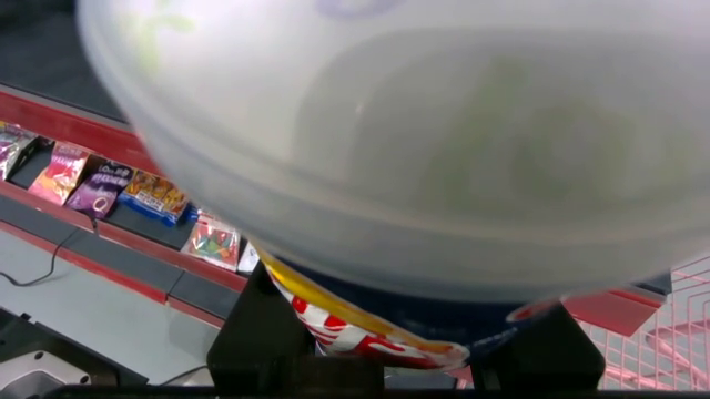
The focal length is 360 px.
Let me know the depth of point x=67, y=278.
roughly 125.6cm
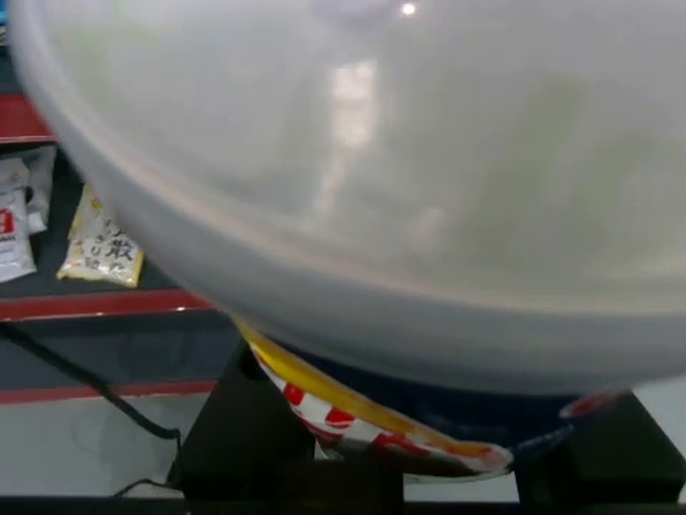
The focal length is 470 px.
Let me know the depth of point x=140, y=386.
roughly 111.9cm
